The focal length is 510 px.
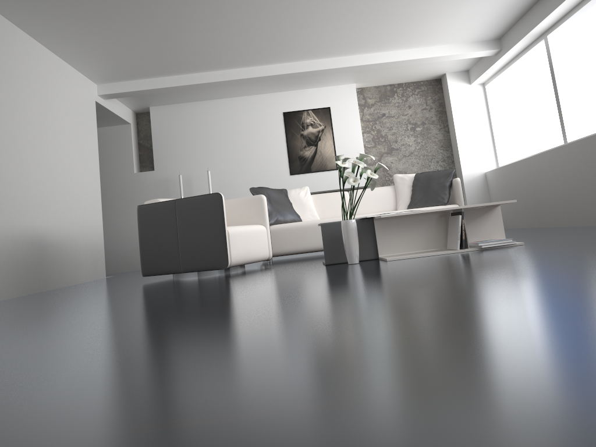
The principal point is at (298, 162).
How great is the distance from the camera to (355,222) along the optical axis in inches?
145

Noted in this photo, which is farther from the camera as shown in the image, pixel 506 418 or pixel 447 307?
pixel 447 307

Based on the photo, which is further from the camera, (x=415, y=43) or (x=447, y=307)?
(x=415, y=43)

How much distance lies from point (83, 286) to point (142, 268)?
3.29ft

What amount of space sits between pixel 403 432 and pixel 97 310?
218cm

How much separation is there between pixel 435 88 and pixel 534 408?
319 inches

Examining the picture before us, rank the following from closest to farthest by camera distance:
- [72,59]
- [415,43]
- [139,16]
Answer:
[139,16]
[72,59]
[415,43]

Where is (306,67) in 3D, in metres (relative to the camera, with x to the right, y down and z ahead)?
(0.11, -1.24, 6.76)

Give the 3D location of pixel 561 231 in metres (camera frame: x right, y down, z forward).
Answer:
(2.47, 0.65, 4.80)

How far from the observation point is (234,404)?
0.79 metres

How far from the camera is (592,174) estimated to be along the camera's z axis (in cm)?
504

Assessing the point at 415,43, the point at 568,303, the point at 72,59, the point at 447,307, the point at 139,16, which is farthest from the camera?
the point at 415,43

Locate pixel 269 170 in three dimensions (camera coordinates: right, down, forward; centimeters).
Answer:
(-44, 13, 791)

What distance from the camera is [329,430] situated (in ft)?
2.09

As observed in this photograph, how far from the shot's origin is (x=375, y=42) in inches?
252

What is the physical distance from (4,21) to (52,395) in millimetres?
4637

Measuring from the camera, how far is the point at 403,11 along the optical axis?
5546 mm

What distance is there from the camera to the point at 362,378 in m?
0.85

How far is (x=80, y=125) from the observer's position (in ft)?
19.9

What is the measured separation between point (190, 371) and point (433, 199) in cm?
488

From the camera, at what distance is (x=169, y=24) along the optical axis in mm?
5195

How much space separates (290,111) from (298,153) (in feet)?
2.23

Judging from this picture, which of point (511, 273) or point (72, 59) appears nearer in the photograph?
point (511, 273)
